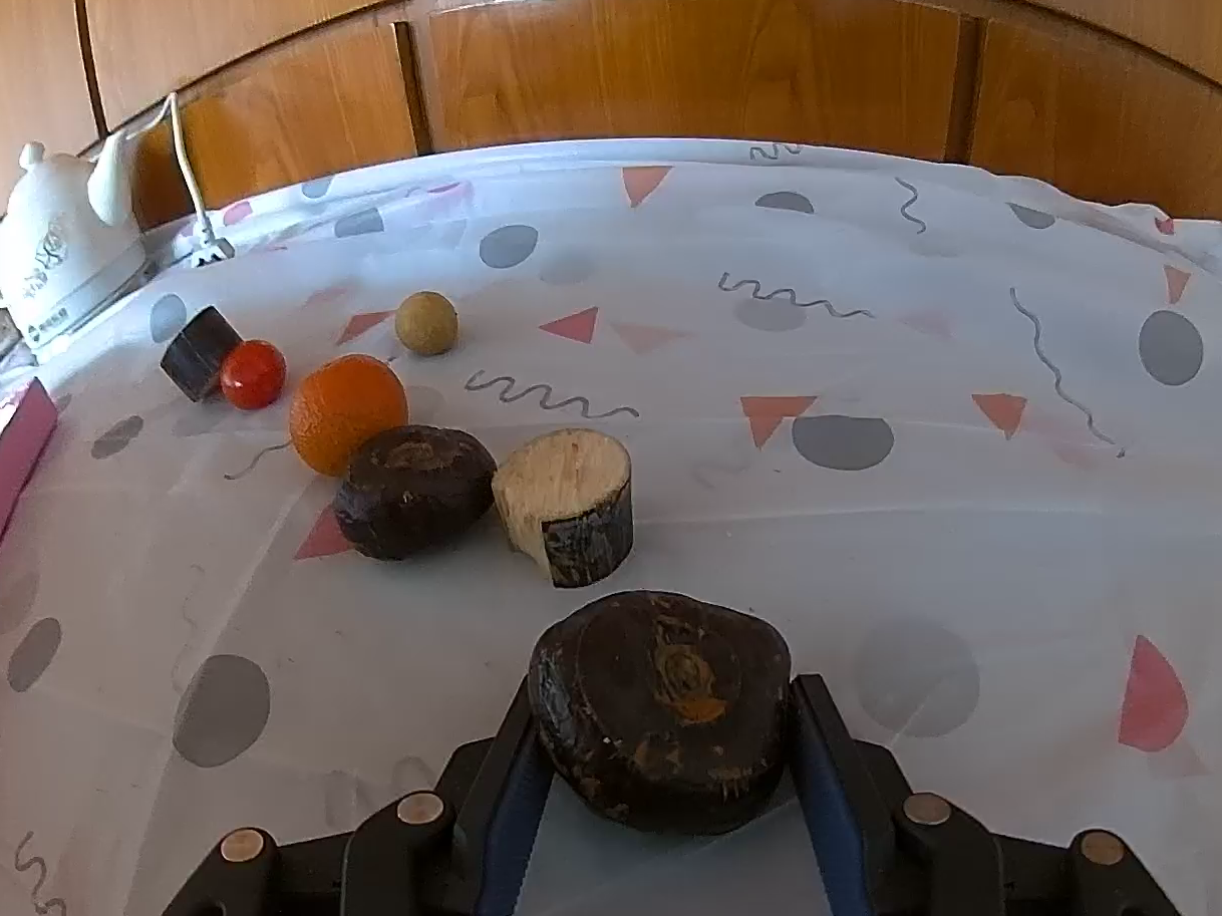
Prompt: Say someone nudges the tomato near x=252, y=371 straight away from the middle of the picture. Would it slide right or left?
Response: left

Prompt: To have a horizontal scan of the image reach the tomato near x=252, y=371 before the dark fruit near x=659, y=697, should it begin at the right or left edge?
Response: left

Prompt: Which direction should the dark fruit near x=659, y=697 be pushed, toward the camera or away from the camera, so it ends up the same distance from the lens as the tomato near x=252, y=371?
Response: away from the camera

